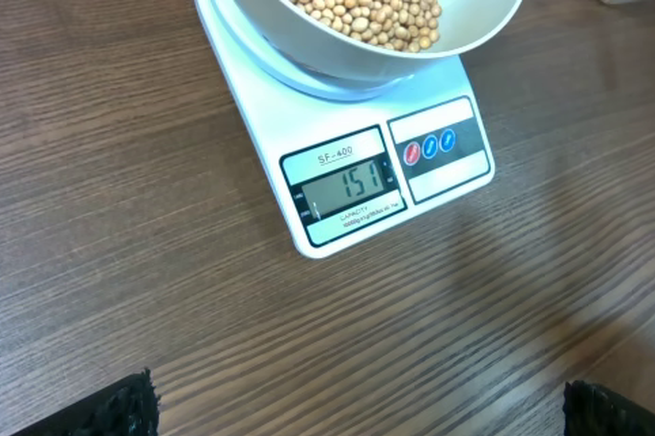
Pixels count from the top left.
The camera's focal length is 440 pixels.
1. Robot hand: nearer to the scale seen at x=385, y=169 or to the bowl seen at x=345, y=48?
The answer is the bowl.
